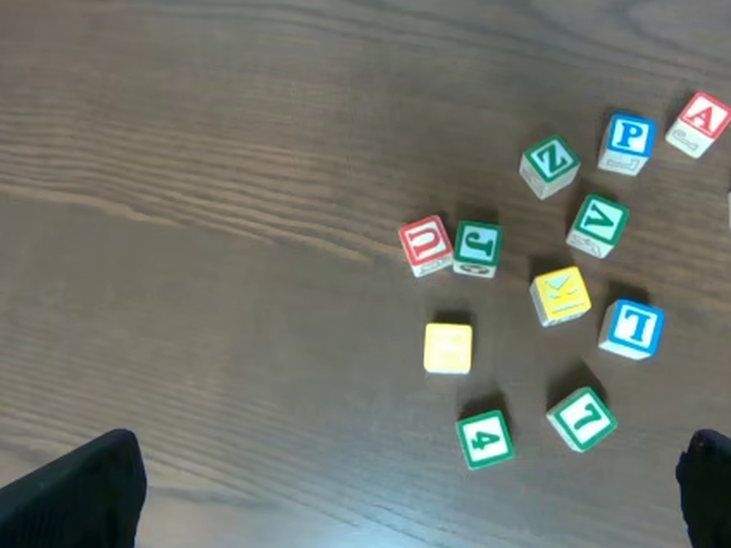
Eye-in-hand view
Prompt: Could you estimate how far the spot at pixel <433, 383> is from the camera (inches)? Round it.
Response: 15

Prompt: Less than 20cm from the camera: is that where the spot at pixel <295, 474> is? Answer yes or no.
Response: no

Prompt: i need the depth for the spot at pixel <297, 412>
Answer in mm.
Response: 404

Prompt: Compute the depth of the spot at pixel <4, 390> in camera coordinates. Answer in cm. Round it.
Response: 45

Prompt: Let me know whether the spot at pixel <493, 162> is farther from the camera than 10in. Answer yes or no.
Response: yes

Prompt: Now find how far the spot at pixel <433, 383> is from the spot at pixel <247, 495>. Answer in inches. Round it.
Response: 6

